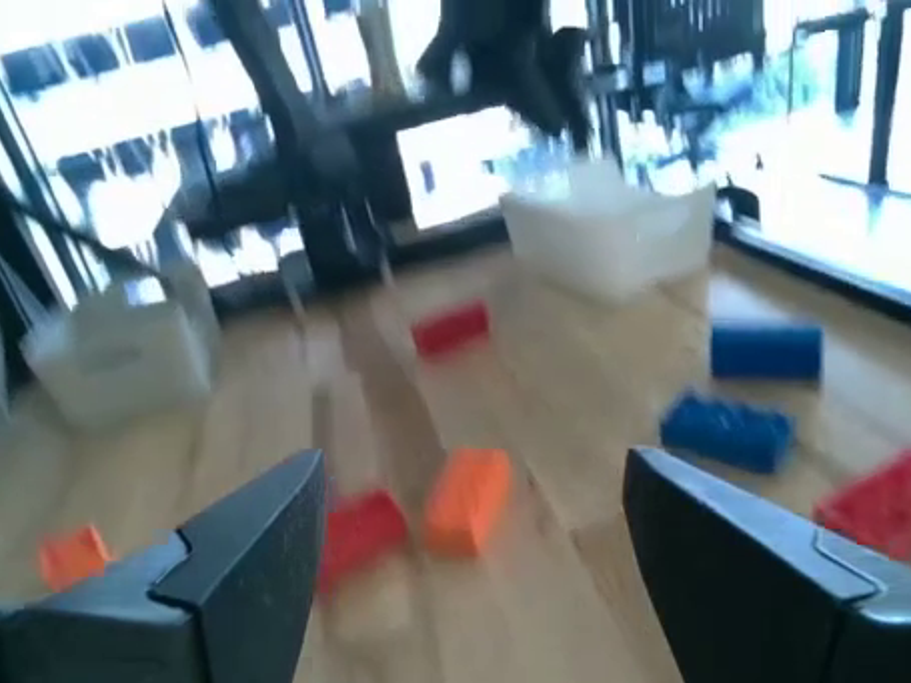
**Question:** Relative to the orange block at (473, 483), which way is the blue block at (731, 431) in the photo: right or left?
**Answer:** right

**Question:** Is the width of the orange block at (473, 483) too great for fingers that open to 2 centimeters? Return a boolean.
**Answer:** true

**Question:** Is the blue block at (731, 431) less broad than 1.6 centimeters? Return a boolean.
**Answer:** false

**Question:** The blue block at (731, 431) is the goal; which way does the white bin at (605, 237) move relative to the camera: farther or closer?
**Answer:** closer

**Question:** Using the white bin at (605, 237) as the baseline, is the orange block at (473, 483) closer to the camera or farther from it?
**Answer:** closer

